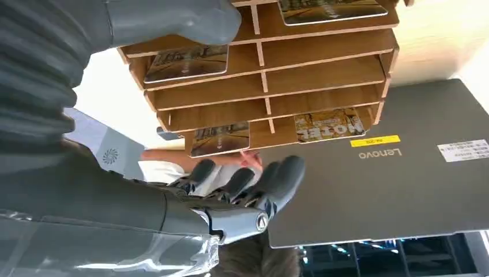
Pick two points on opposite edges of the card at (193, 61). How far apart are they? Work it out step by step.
Actual size: about 5.4 cm
Edges: (150, 67), (227, 57)
Size in the image = sqrt((227 - 150)^2 + (67 - 57)^2) = 78 px
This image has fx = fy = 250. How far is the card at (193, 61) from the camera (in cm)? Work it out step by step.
Distance from the camera = focal length * actual size / size in the image = 250 * 5.4 / 78 = 17.3 cm
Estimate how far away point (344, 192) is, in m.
0.344
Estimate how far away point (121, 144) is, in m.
1.391
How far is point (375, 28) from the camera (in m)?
0.170
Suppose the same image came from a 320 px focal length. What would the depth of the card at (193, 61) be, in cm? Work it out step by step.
Distance from the camera = focal length * actual size / size in the image = 320 * 5.4 / 78 = 22.2 cm
